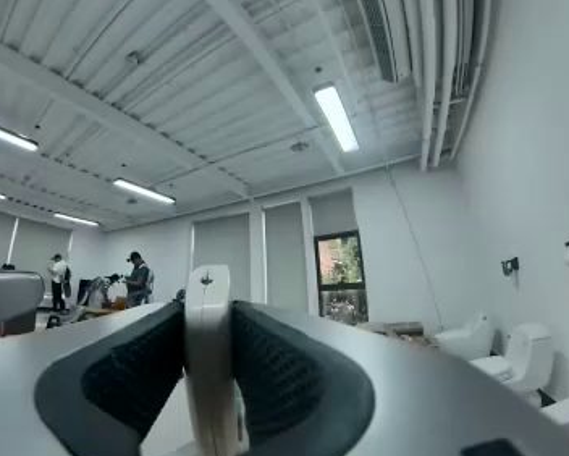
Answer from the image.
Question: Guess how far point <337, 241> is from the lens. Give it in feet. Round it.
Answer: 15 feet

Question: Quick one: point <413, 130> or point <73, 105>, which is farther out from the camera?
Answer: point <413, 130>

Question: Distance of point <183, 135> from the lens? Give it in feet. Round it.
Answer: 10 feet

